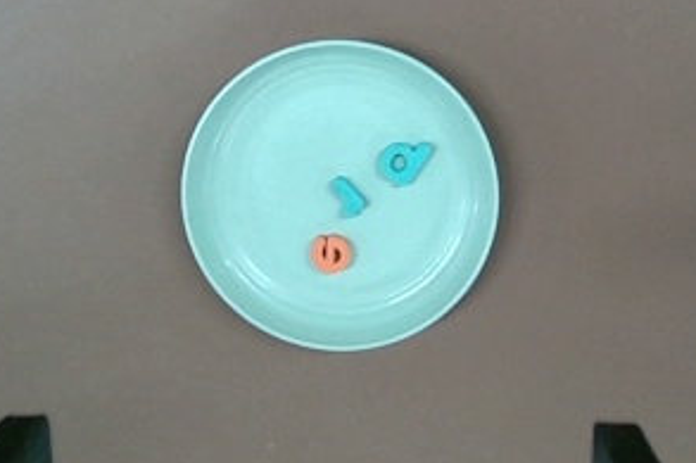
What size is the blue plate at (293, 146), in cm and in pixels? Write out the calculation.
Physical size ≈ 19.8 cm
Edge pixels: (181, 195), (497, 195)
Apparent size = 497 − 181 = 316 px
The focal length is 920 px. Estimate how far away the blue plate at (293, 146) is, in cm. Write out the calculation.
Distance from the camera = focal length × physical size ÷ apparent size = 920 × 19.8 ÷ 316 = 57.6 cm
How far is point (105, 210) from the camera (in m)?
0.609
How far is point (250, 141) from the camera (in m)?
0.588
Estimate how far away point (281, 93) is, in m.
0.582
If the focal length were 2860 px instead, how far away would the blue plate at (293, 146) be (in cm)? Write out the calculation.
Distance from the camera = focal length × physical size ÷ apparent size = 2860 × 19.8 ÷ 316 = 179.2 cm
